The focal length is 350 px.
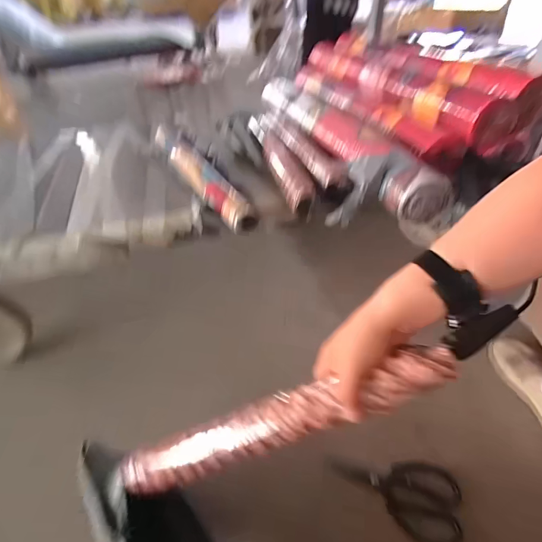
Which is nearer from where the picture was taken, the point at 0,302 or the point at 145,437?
the point at 0,302

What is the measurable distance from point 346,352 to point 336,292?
1.998 feet

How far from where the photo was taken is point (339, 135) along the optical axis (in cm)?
85.7

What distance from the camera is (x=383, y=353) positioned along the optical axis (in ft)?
1.16

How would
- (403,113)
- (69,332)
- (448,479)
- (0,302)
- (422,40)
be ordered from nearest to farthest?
(448,479), (0,302), (403,113), (69,332), (422,40)

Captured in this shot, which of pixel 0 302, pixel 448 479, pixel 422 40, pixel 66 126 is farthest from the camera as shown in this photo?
pixel 422 40

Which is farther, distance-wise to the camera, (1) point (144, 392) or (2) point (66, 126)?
(2) point (66, 126)

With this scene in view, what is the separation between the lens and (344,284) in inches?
37.61

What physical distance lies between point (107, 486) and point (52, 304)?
586 mm

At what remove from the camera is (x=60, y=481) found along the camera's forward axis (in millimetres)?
792

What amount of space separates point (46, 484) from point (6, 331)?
1.201 feet

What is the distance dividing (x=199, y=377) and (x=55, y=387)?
1.193 feet

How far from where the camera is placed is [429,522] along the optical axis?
51.8 centimetres

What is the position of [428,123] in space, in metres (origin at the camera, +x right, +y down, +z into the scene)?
(0.359, -0.337, 0.788)

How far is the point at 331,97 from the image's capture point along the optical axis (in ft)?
3.70

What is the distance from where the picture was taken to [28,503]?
0.74 metres

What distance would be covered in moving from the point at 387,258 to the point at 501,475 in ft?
1.65

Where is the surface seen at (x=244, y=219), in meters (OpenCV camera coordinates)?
(-0.045, -0.088, 0.591)

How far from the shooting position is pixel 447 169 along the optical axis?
0.71 metres

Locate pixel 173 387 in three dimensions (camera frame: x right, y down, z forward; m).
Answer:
(-0.269, 0.323, 0.955)

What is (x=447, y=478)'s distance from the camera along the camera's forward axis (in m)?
0.55

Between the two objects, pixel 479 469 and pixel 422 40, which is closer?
pixel 479 469

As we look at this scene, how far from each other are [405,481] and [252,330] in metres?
0.56
